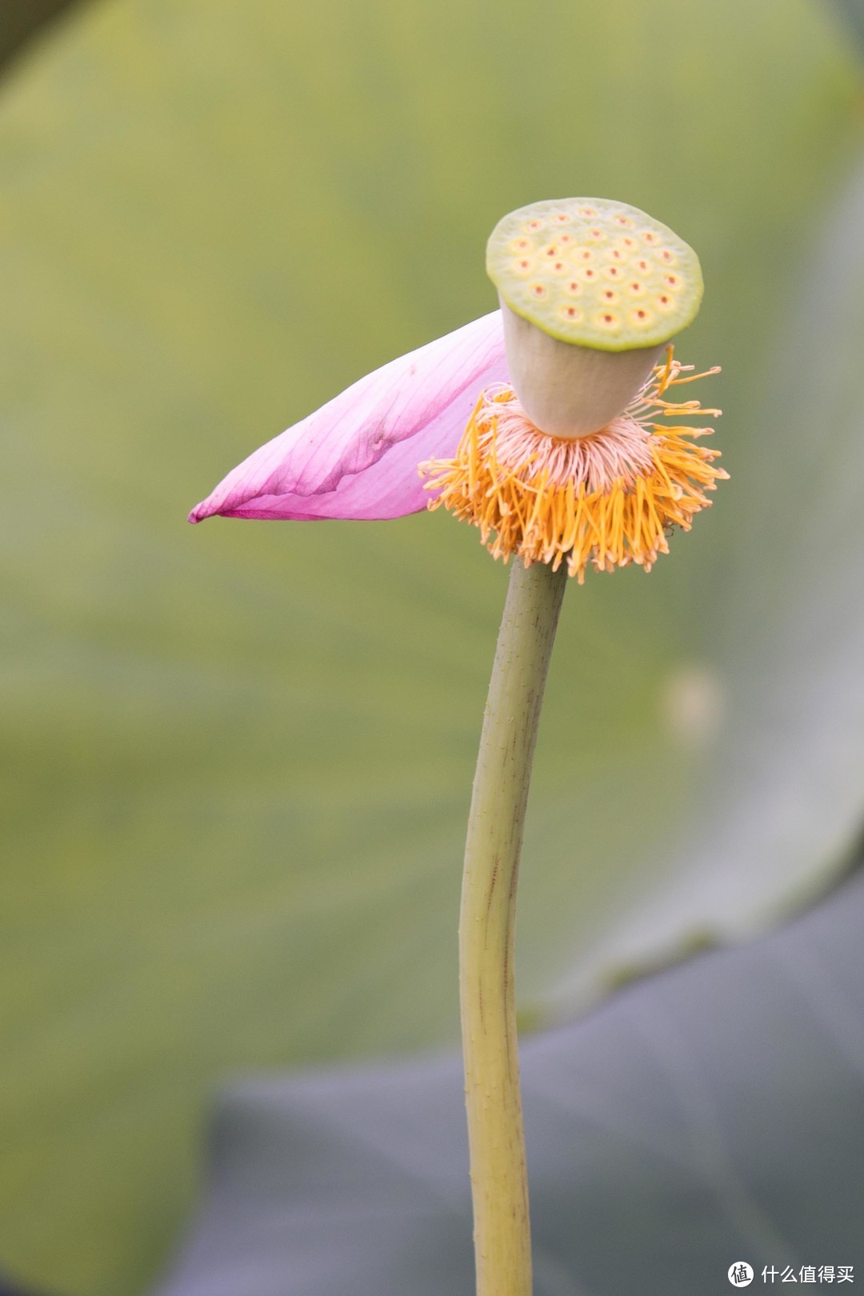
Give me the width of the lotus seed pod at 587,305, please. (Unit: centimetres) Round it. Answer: 4 centimeters
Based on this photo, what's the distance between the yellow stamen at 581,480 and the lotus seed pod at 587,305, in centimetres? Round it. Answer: 4 centimeters
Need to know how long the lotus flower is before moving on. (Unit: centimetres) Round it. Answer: 10 centimeters
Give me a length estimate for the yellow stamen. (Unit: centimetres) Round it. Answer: 5 centimeters
